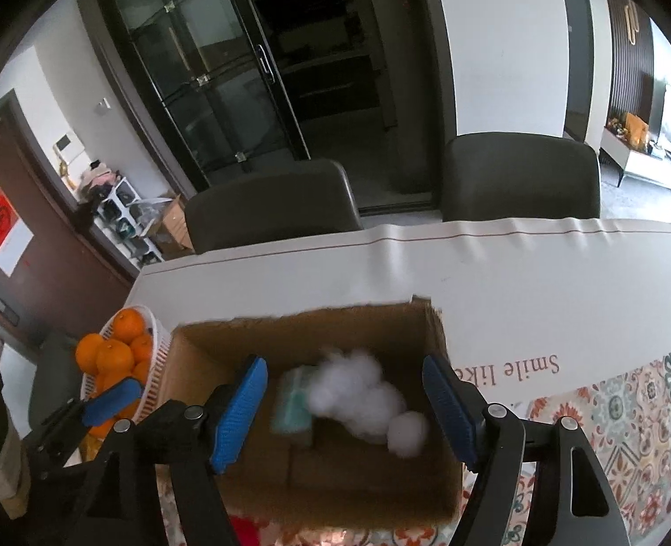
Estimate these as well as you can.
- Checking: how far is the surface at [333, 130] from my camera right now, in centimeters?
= 252.5
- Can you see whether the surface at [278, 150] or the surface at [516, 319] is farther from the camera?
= surface at [278, 150]
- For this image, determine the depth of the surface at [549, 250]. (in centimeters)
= 33.5
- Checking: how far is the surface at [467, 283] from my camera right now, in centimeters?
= 34.6
